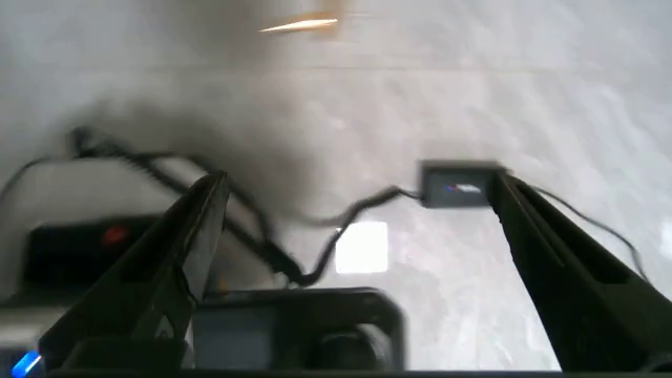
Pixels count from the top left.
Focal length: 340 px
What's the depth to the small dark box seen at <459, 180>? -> 31.0 in
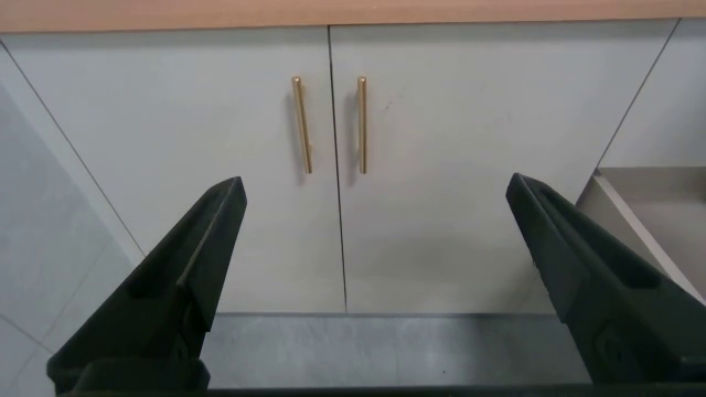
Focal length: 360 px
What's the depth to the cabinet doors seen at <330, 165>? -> 21.2 in
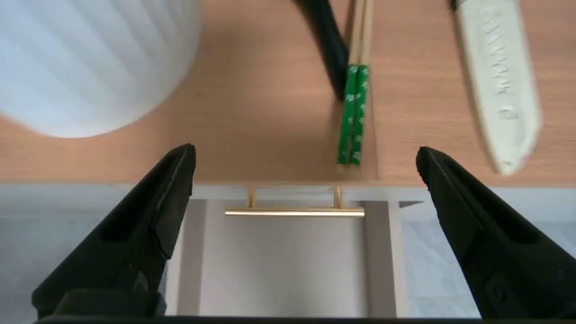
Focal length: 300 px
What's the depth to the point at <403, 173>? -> 7.6 in
